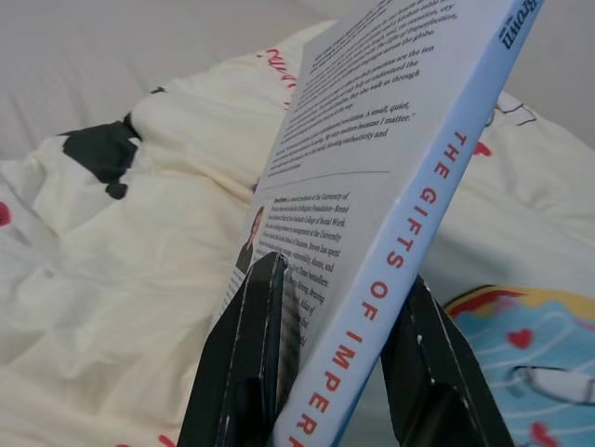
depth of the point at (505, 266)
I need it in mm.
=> 262 millimetres
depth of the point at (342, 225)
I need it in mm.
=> 97 millimetres
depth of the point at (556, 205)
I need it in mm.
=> 335 millimetres
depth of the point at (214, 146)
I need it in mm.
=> 352 millimetres
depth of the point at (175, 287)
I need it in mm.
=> 248 millimetres
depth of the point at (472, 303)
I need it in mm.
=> 248 millimetres
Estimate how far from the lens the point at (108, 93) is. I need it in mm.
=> 496 millimetres
